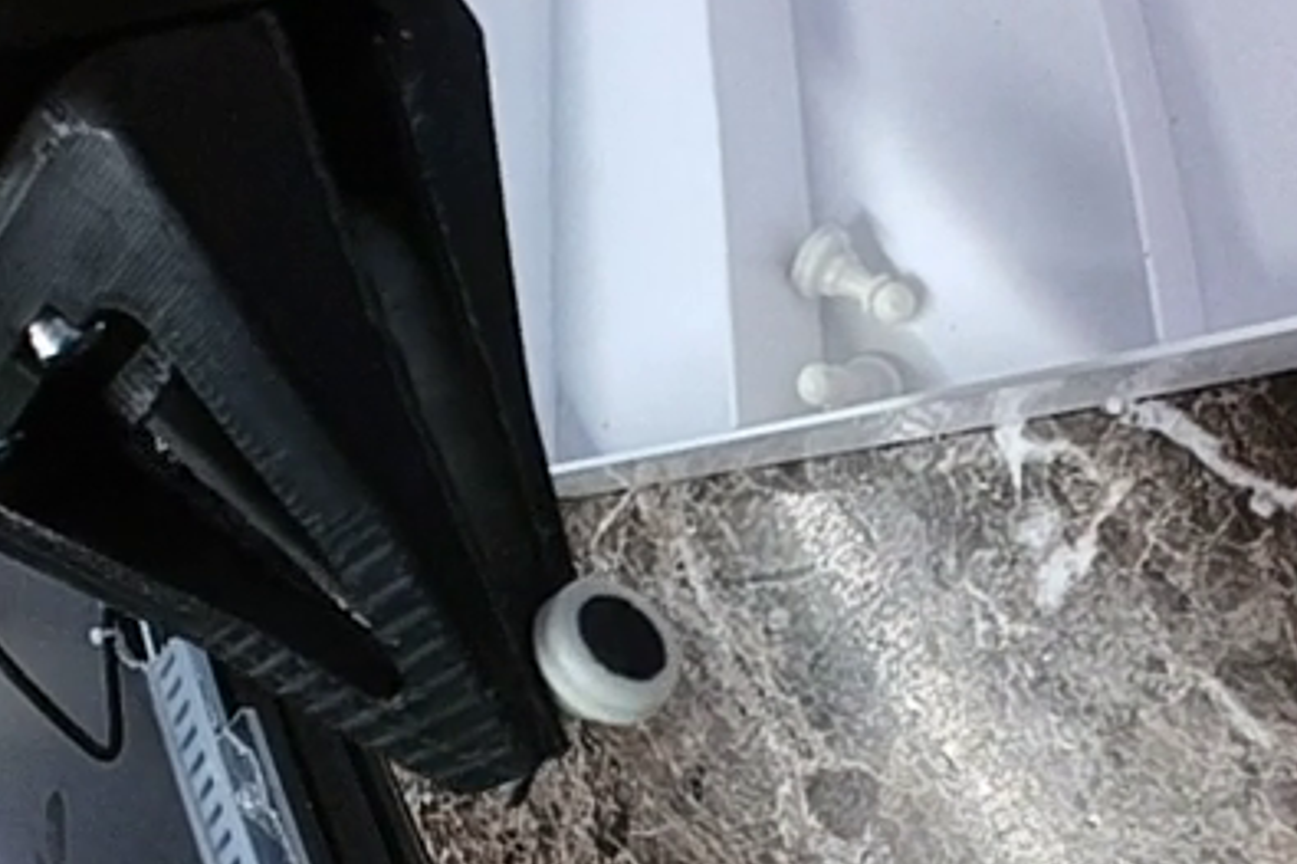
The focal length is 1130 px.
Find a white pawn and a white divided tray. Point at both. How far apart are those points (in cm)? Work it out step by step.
White pawn: pixel (829, 271), depth ≈ 22.4 cm
White divided tray: pixel (960, 1), depth ≈ 22.1 cm
Difference across the image ≈ 6.4 cm
Depth difference = 22.4 - 22.1 = 0.3 cm
Distance = √(difference across the image² + depth difference²) = √(6.4² + 0.3²) = 6.4 cm
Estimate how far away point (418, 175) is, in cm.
10.8
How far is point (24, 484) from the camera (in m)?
0.102
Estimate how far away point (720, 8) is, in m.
0.242
